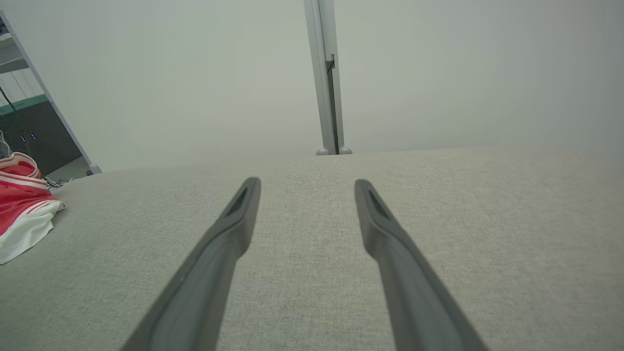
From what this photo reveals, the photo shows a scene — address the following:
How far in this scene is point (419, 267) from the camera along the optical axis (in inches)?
2.61

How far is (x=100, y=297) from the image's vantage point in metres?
0.221

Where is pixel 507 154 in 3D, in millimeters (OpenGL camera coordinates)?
(298, 27, -351)

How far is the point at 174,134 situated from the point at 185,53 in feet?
0.913

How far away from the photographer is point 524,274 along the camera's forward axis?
0.603ft

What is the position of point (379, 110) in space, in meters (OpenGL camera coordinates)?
(0.184, 0.168, -0.640)

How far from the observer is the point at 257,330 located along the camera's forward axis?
178 mm

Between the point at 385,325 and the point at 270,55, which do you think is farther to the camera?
the point at 270,55

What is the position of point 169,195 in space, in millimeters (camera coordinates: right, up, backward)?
(-220, -36, -371)

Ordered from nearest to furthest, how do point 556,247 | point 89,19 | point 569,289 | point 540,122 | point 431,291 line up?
point 431,291 < point 569,289 < point 556,247 < point 540,122 < point 89,19

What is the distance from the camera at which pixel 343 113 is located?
66.4 centimetres

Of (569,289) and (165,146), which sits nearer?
(569,289)

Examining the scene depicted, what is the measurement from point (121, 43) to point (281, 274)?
838mm

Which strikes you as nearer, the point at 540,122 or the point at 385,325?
the point at 385,325

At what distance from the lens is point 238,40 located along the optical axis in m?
0.614

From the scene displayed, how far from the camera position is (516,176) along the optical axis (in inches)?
11.67

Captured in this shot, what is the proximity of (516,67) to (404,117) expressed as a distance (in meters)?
0.261

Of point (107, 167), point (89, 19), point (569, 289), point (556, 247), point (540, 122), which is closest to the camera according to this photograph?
point (569, 289)

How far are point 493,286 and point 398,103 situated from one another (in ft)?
1.716

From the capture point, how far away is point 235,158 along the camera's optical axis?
0.806 metres

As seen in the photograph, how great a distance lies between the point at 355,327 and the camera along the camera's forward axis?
0.170 metres

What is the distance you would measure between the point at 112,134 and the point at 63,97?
206mm

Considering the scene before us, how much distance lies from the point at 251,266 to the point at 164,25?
71.3 cm
